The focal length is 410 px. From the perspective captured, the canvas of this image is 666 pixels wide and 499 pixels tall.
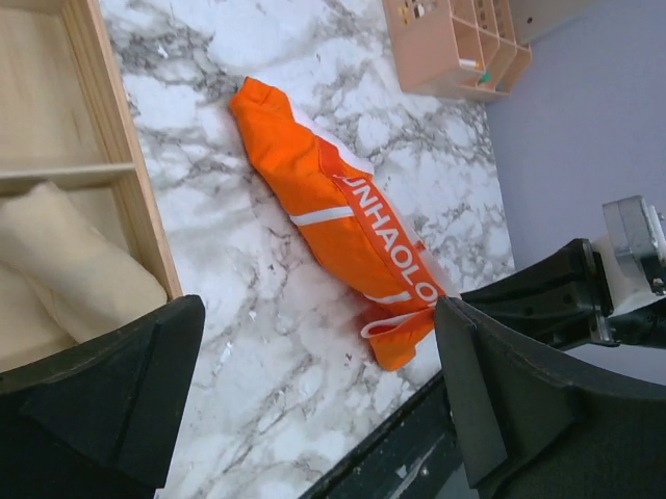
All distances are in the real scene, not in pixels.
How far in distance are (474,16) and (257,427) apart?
676 mm

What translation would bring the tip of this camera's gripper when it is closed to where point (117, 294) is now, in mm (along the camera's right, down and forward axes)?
(-117, 4, 79)

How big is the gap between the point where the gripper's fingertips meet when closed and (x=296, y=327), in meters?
0.247

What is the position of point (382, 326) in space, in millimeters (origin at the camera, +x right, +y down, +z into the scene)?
(45, 72, 404)

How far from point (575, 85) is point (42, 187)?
31.54 inches

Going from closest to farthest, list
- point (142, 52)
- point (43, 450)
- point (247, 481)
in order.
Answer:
point (43, 450) < point (142, 52) < point (247, 481)

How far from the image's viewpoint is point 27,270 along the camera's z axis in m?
0.208

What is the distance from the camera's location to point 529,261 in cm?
82.7

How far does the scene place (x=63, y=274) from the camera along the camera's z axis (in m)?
0.210

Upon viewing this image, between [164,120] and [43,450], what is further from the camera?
[164,120]

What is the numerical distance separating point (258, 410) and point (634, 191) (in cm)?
71.1

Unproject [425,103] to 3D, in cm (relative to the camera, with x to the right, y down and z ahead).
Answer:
(13.4, -22.8, 61.4)

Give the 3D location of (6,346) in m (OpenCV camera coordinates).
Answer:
(-0.186, 0.052, 0.227)

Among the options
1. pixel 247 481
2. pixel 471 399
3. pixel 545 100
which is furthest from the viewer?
pixel 545 100

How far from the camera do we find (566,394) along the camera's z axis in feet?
0.211

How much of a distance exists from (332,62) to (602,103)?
51.0 cm

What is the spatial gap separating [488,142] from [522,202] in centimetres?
13.9

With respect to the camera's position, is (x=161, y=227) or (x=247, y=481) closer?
(x=161, y=227)

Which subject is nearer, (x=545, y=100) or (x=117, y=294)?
(x=117, y=294)

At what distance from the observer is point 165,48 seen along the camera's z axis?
319mm

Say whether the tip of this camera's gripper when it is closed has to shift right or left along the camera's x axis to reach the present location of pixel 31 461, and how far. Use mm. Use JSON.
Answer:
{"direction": "left", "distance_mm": 43}

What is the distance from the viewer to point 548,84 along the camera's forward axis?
73.2 centimetres

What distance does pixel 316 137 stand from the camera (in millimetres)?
391

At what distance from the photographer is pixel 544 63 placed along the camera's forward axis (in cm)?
72.9

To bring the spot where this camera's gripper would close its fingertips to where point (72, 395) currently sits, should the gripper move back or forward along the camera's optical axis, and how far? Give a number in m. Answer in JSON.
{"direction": "back", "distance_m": 0.074}

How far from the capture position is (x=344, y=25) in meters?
0.489

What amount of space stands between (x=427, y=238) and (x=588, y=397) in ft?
1.737
